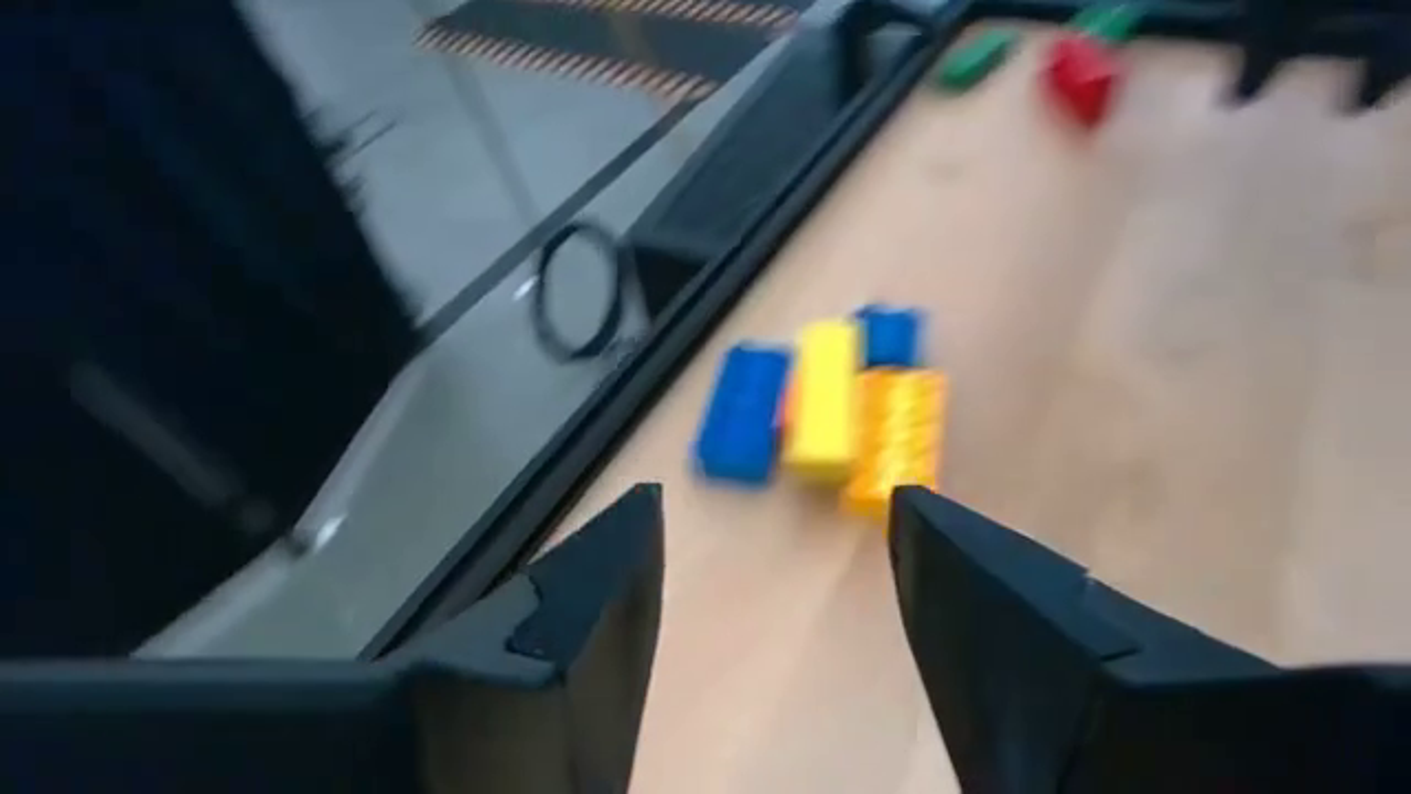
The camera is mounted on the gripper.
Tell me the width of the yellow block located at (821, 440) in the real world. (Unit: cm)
2.5

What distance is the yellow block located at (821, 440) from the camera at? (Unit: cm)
26.9

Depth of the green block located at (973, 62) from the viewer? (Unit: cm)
48.8

